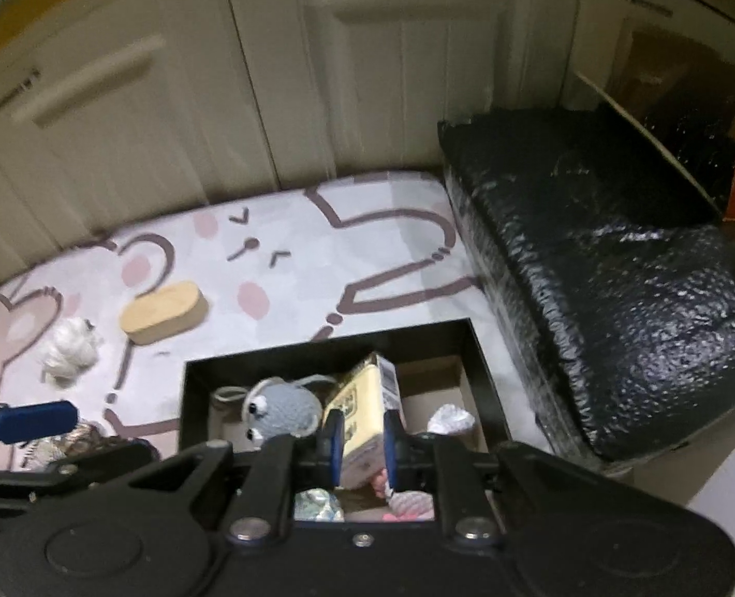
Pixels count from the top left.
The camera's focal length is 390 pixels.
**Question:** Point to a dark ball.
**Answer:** can't see any dark ball

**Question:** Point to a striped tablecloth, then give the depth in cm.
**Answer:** not in this picture

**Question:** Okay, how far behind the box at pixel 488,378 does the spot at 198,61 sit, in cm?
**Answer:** 7.3 centimeters

